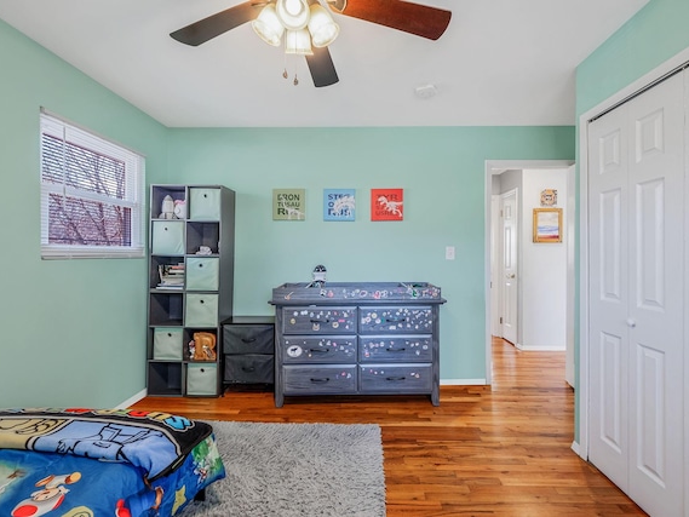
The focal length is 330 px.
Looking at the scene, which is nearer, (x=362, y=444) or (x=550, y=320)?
(x=362, y=444)

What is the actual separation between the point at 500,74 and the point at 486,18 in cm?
63

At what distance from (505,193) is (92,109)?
15.5 feet

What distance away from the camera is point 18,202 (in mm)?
1940

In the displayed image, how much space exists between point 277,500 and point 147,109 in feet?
10.1

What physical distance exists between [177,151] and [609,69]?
3.43m

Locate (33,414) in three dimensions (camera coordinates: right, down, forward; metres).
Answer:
(-1.46, 0.73, 1.62)

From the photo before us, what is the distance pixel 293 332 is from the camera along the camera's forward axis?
8.99 feet

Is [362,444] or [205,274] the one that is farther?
[205,274]

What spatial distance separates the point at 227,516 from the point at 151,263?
2182 millimetres

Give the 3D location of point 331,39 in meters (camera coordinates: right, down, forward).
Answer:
(-0.05, -0.91, 1.40)

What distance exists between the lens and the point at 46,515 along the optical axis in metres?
1.09

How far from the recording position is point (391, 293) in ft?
8.94

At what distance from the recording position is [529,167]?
10.4 feet

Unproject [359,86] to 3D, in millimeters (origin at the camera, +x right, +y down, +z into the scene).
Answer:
(110, -1243, 2418)

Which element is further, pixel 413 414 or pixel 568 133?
pixel 568 133

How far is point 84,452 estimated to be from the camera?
4.50 ft

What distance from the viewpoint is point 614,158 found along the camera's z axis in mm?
1777

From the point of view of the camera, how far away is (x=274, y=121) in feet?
10.1

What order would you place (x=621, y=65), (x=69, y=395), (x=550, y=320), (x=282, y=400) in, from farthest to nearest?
(x=550, y=320) > (x=282, y=400) > (x=69, y=395) > (x=621, y=65)

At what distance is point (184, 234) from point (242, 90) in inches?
51.6

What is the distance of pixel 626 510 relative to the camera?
5.29 feet

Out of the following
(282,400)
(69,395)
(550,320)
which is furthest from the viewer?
(550,320)
